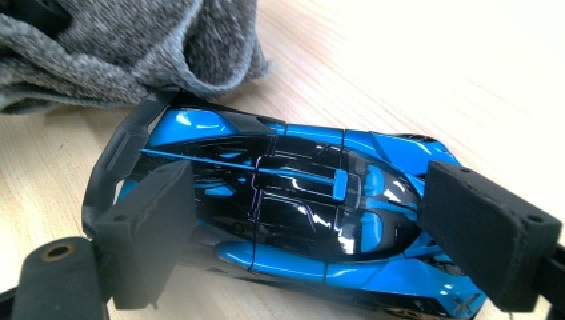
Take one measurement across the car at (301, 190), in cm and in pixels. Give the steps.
True size ≈ 6.0 cm
Edges: (285, 282), (313, 125)
Size in pixels = √((313 − 285)² + (282 − 125)²) = 159 px
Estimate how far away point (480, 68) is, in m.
0.168
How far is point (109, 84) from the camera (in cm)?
12.5
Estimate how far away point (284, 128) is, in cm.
11.7
